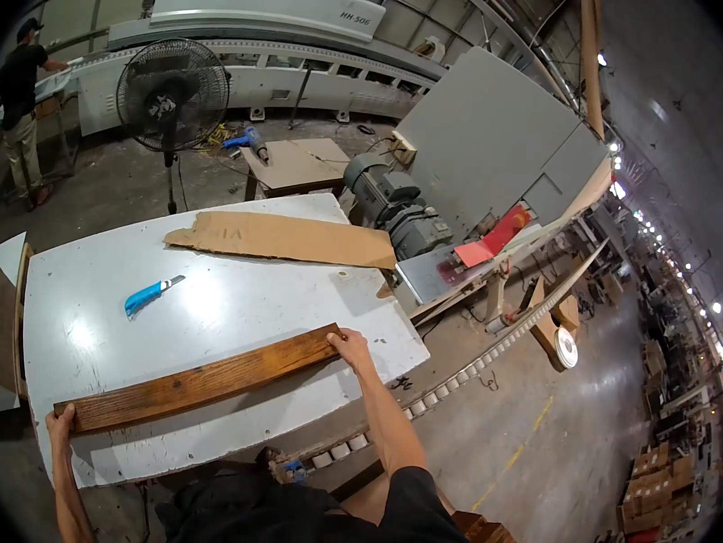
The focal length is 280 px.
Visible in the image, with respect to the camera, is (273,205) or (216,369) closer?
(216,369)

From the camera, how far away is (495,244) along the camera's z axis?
1.012 meters

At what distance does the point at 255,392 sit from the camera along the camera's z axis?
22.23 inches

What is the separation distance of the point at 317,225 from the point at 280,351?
1.487 ft

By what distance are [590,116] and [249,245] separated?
266.7cm

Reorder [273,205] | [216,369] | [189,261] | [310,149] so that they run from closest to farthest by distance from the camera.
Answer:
[216,369] < [189,261] < [273,205] < [310,149]

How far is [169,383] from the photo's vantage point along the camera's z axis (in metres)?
0.437

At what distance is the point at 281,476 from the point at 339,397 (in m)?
0.263

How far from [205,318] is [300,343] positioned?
9.88 inches

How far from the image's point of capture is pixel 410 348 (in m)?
0.805

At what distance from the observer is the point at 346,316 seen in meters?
0.778

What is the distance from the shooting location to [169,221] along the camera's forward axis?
0.709 m

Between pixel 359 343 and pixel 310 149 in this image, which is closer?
pixel 359 343

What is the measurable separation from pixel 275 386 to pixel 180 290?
0.347 meters

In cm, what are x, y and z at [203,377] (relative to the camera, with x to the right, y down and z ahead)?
(-32.5, 21.5, 47.8)

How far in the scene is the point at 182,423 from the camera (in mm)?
440

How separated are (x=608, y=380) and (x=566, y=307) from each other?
5.779 feet

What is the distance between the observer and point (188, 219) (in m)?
0.737

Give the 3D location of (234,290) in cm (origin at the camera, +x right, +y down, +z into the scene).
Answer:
(-33.2, 5.0, 68.2)

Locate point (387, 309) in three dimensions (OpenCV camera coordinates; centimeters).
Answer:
(7.9, 11.6, 85.1)

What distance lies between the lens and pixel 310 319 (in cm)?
73.1

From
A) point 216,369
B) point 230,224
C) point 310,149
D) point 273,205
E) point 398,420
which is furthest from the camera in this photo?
point 310,149

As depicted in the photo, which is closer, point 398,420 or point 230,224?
point 398,420
